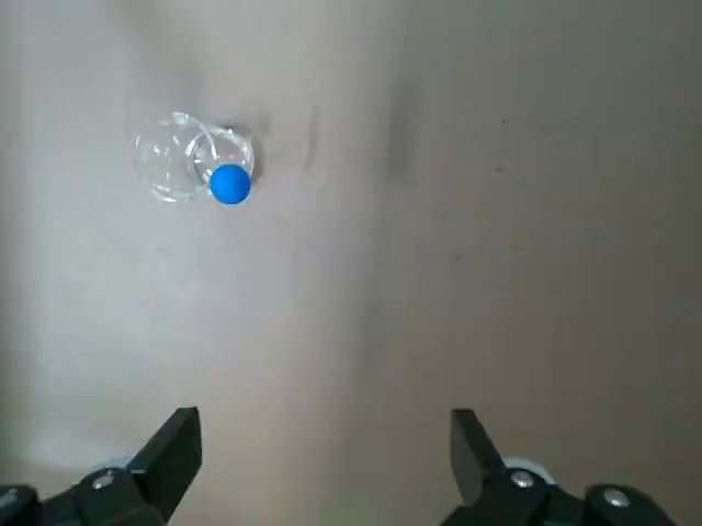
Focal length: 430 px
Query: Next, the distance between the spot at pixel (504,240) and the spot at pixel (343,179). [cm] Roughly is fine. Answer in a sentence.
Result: A straight line from the spot at pixel (504,240) to the spot at pixel (343,179) would be 22 cm long.
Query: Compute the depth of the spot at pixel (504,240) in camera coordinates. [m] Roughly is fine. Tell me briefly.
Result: The depth of the spot at pixel (504,240) is 0.54 m.
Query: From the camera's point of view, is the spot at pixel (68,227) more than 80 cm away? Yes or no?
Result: no
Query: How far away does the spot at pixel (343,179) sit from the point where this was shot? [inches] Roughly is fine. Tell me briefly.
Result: The depth of the spot at pixel (343,179) is 21 in.
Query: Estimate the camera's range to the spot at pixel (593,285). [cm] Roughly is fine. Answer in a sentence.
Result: From the lens, the spot at pixel (593,285) is about 53 cm away.
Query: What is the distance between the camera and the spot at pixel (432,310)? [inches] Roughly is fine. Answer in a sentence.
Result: The spot at pixel (432,310) has a depth from the camera of 22 in.
